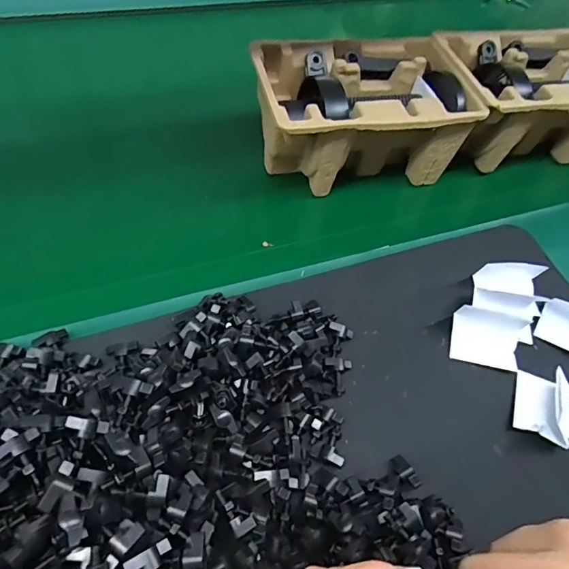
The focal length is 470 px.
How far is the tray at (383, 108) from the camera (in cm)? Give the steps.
Opposite edges: (261, 120), (488, 114)
True size ≈ 24.9 cm
Size in pixels = √((488 − 261)² + (120 − 114)²) = 227 px
Distance from the camera = focal length × true size ÷ size in pixels = 470 × 24.9 ÷ 227 = 51.6 cm
